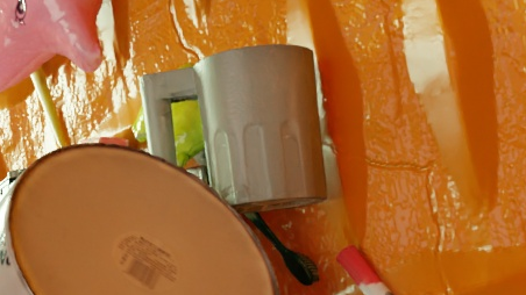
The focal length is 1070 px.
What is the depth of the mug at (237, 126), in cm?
73.6
